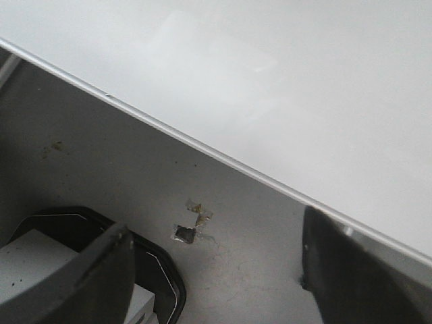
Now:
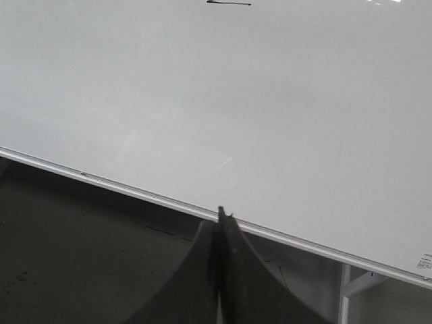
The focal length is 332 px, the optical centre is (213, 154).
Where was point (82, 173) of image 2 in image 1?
[107, 95]
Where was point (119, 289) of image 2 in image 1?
[144, 172]
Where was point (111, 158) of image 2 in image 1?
[138, 88]
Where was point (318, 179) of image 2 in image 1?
[366, 162]
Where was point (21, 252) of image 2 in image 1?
[56, 123]
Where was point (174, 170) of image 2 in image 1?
[205, 115]
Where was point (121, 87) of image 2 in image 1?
[154, 13]
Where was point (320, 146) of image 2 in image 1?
[381, 131]
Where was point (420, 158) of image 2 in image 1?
out of view
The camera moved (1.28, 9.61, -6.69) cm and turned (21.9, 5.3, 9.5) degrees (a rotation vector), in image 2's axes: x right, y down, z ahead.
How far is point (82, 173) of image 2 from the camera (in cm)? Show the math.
In image 1: (107, 95)
Lens distortion: small
With the camera's turn undone = (107, 95) rotated by (-21.9, -5.3, -9.5) degrees = (72, 245)
Parallax in y = 245 − 173 = 72 px
Pixels from centre = 245 − 154 = 91 px
Depth = (focal length × move down − pixels from centre × move ahead) ÷ parallax = (332 × 9.61 − 91 × (-6.69)) ÷ 72 = (3190.52 − (-608.79)) ÷ 72 = 3799.31 ÷ 72 = 52.8 cm
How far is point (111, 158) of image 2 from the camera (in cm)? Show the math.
In image 1: (138, 88)
Lens distortion: small
With the camera's turn undone = (138, 88) rotated by (-21.9, -5.3, -9.5) degrees = (105, 232)
Parallax in y = 232 − 158 = 74 px
Pixels from centre = 232 − 154 = 78 px
Depth = (focal length × move down − pixels from centre × move ahead) ÷ parallax = (332 × 9.61 − 78 × (-6.69)) ÷ 74 = (3190.52 − (-521.82)) ÷ 74 = 3712.34 ÷ 74 = 50.2 cm
